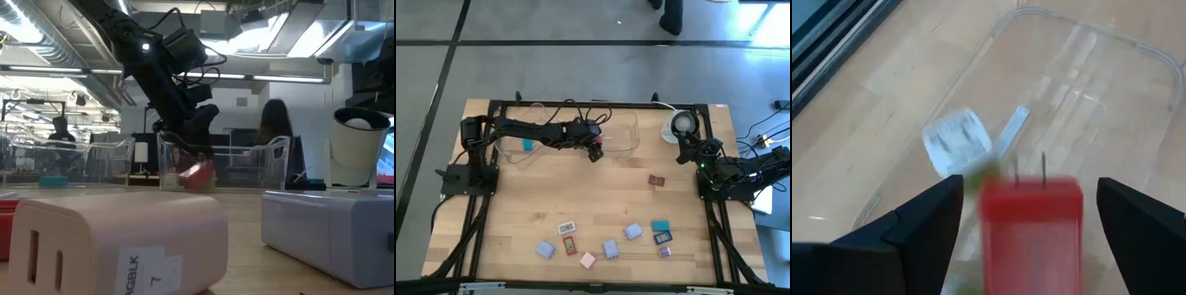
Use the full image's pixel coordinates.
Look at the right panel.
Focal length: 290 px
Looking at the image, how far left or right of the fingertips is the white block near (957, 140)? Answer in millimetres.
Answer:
35 millimetres to the left
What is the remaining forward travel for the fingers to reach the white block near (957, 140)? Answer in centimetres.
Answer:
5.2 centimetres
